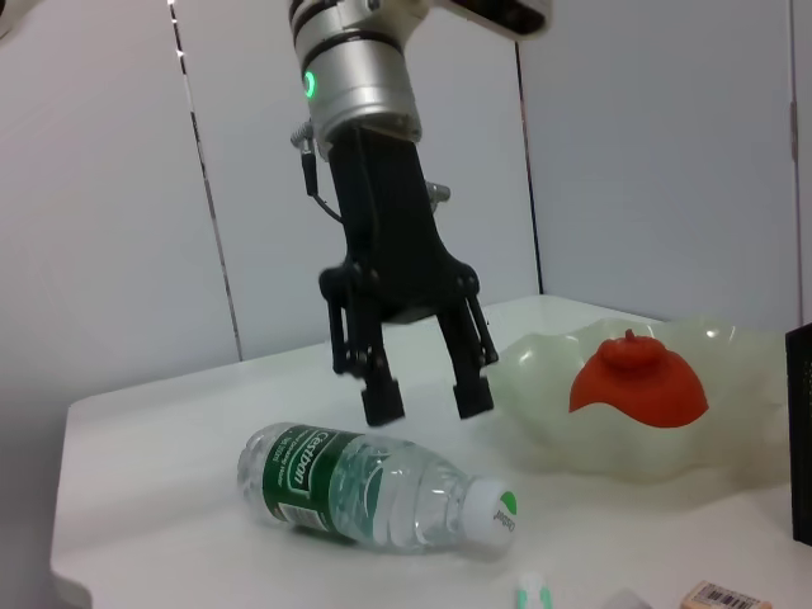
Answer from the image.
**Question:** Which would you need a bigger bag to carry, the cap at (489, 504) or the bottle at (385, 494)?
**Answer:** the bottle

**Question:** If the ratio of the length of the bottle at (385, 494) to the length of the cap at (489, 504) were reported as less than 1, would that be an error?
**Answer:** yes

